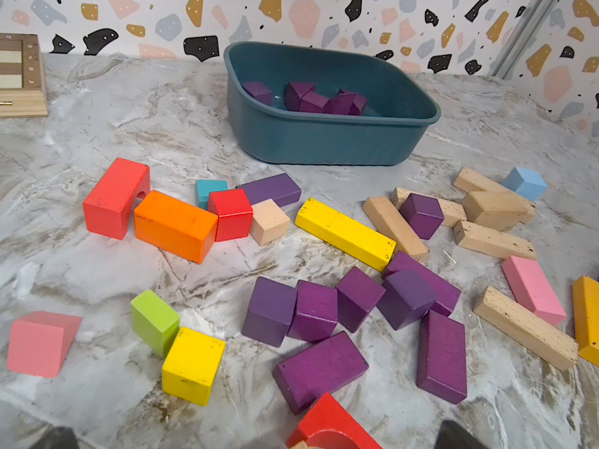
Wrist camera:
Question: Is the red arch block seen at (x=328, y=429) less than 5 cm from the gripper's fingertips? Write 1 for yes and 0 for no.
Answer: 0

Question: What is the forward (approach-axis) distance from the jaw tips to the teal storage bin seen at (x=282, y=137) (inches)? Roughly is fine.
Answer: 12 in.

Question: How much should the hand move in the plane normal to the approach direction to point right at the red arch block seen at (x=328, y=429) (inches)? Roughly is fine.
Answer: 1 in to the right and 3 in down.

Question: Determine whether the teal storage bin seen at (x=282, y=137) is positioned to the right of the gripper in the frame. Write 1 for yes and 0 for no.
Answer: 1

